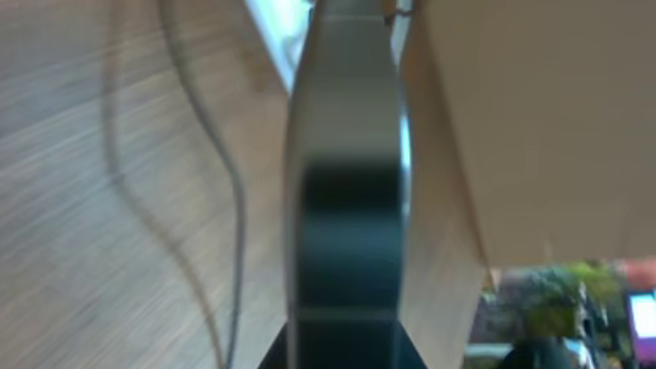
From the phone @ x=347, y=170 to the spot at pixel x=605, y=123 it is 85.7 centimeters.
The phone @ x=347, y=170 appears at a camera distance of 5.6 centimeters.
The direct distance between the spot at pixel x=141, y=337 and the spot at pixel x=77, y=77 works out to 14.6 centimeters.
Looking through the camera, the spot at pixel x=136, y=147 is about 32.3 centimeters away.
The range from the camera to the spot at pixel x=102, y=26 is 30.9 centimeters.
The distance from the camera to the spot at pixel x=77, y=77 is 29.2 centimeters.
